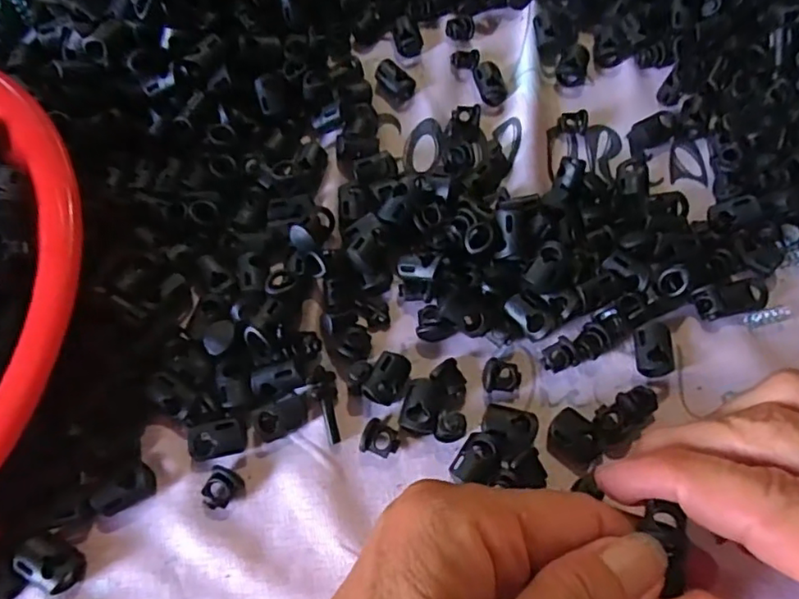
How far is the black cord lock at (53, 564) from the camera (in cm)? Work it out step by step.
Edge pixels: (22, 543), (79, 581)
True span ~ 2.3 cm
Span in the image = sqrt((79 - 22)**2 + (581 - 543)**2) = 69 px
Focal length ~ 580 px
Depth = focal length * true span / span in the image = 580 * 2.3 / 69 = 19.3 cm
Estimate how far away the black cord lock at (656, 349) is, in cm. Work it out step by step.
Edge pixels: (653, 322), (653, 378)
True span ~ 2.2 cm
Span in the image = 378 - 322 = 56 px
Depth = focal length * true span / span in the image = 580 * 2.2 / 56 = 22.8 cm
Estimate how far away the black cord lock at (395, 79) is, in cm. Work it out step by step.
Edge pixels: (376, 67), (412, 96)
True span ~ 2.3 cm
Span in the image = sqrt((412 - 376)**2 + (96 - 67)**2) = 46 px
Depth = focal length * true span / span in the image = 580 * 2.3 / 46 = 29.0 cm
